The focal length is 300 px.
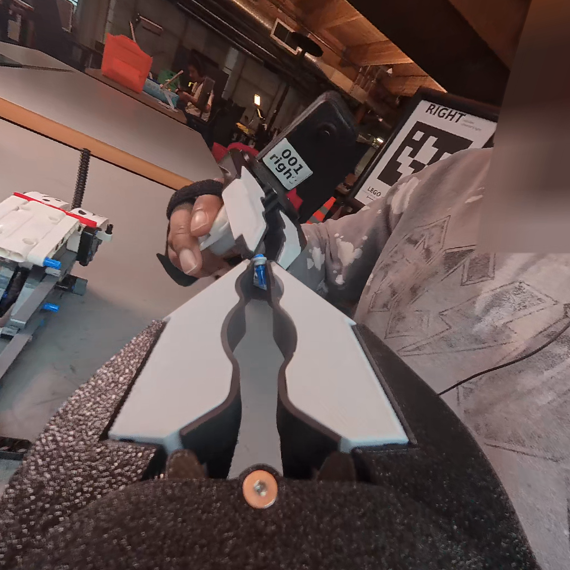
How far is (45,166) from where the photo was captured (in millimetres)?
444

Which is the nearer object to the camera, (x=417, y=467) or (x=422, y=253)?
(x=417, y=467)

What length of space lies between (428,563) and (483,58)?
5312 mm

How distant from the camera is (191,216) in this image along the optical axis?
19.9 cm

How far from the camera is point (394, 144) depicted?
0.80 meters

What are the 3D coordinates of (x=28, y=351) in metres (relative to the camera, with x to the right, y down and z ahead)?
(-0.180, 0.047, 0.196)

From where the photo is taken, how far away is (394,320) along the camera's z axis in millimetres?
325

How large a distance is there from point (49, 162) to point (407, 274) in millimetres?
558

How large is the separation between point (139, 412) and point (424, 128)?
2.861 ft

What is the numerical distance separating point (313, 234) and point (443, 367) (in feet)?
0.89

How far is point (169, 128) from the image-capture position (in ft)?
3.90

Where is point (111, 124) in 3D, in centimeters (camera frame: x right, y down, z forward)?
(-44.5, -41.0, 75.8)

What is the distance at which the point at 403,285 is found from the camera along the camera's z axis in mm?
339

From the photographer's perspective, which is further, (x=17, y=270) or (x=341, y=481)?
(x=17, y=270)

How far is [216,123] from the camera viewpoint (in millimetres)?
3069

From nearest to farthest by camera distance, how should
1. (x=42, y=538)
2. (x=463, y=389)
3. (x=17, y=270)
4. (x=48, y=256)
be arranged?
(x=42, y=538), (x=48, y=256), (x=17, y=270), (x=463, y=389)

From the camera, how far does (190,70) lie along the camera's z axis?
11.949 ft

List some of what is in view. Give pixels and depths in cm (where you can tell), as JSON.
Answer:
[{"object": "part-built Lego vehicle", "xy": [21, 247], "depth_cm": 16.3}, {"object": "small blue pin", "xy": [259, 274], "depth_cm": 14.3}, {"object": "grey table", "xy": [137, 139]}]
